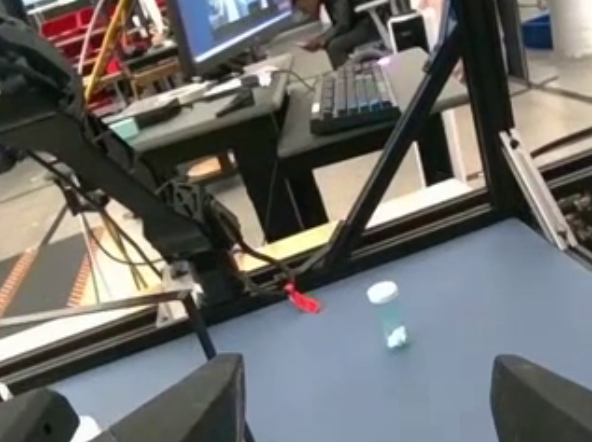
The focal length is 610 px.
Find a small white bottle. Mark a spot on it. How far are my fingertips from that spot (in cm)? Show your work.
Where the fingertips would meet: at (371, 379), depth ≈ 11.0 cm
Small white bottle: at (381, 293), depth ≈ 55.5 cm
Forward = object depth - fingertip depth = 55.5 - 11.0 = 44.5 cm
Right of the fingertips ≈ 5.1 cm
Down from the fingertips ≈ -0.1 cm
Straight-line distance = sqrt(forward^2 + right^2 + down^2) = sqrt(44.5^2 + 5.1^2 + (-0.1)^2) = 44.8 cm
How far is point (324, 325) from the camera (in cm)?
65.1
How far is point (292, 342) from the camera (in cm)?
63.8
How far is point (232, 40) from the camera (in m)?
1.084
